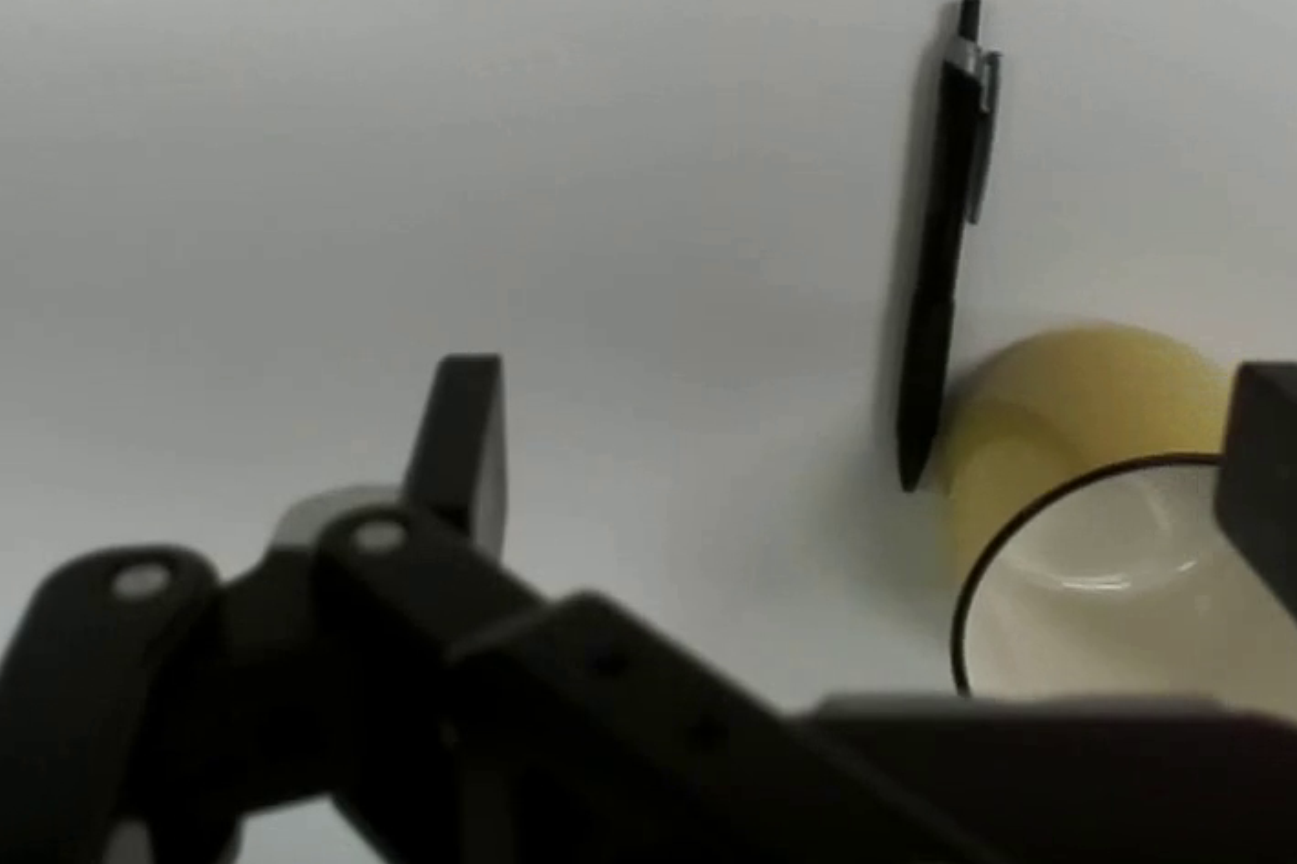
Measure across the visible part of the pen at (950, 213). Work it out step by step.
Real size: about 13.9 cm
Edges: (915, 484), (979, 2)
Size in pixels = sqrt((979 - 915)^2 + (484 - 2)^2) = 486 px
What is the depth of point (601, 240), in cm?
37.7
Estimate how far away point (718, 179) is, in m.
0.367
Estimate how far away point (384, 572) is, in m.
0.110
